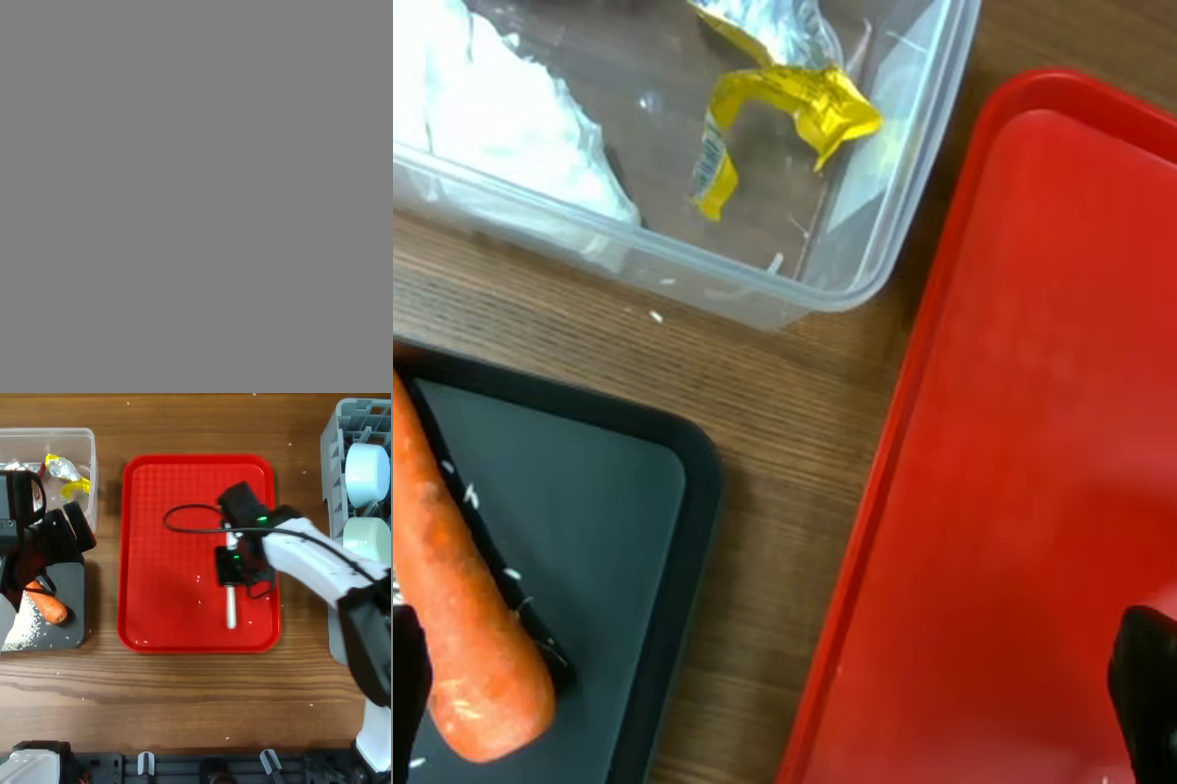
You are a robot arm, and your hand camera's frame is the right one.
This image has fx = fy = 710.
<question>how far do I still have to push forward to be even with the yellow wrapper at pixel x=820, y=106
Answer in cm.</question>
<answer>23.4 cm</answer>
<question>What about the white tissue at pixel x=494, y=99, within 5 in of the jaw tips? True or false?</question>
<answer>false</answer>
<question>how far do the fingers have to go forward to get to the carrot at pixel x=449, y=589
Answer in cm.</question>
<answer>11.6 cm</answer>
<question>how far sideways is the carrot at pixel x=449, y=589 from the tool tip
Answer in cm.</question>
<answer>left by 11.1 cm</answer>
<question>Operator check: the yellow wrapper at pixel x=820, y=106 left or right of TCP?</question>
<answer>right</answer>
